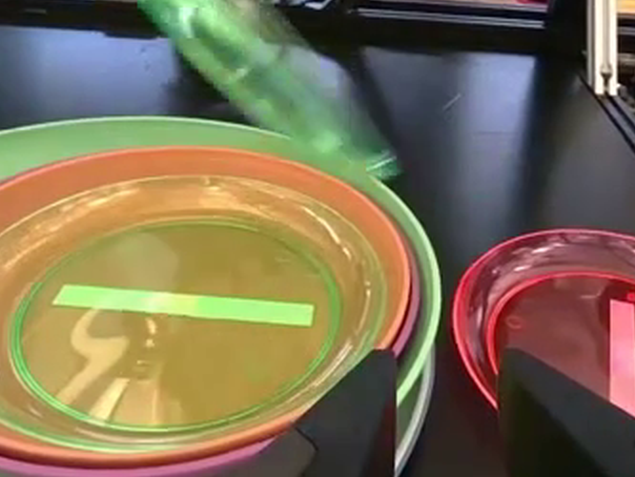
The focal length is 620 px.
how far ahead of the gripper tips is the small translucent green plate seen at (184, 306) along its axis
14.2 centimeters or so.

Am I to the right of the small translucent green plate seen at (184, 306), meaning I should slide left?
yes

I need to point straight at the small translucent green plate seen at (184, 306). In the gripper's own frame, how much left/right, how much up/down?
It's 9.6 centimeters left and 4.9 centimeters down.

